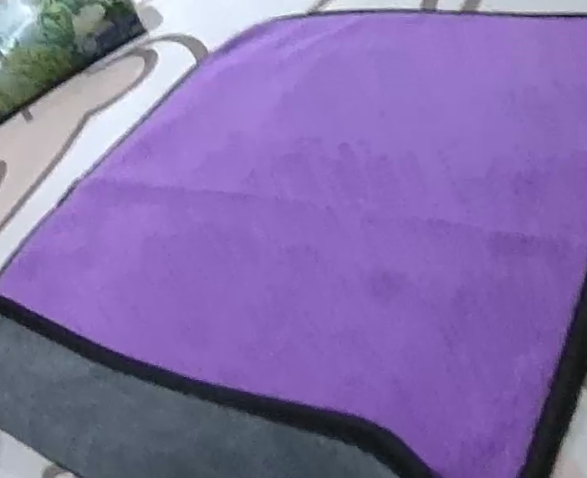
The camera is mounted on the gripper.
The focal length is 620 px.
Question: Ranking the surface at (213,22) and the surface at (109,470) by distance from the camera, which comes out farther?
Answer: surface at (213,22)

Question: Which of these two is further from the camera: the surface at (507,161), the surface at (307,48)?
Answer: surface at (307,48)

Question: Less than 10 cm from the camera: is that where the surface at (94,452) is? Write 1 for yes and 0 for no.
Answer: 0

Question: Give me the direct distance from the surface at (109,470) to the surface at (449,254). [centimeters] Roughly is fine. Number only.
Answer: 15

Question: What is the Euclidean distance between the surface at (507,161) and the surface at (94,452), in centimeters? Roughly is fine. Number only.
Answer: 20

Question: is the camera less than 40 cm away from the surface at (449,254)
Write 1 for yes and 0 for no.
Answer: 1

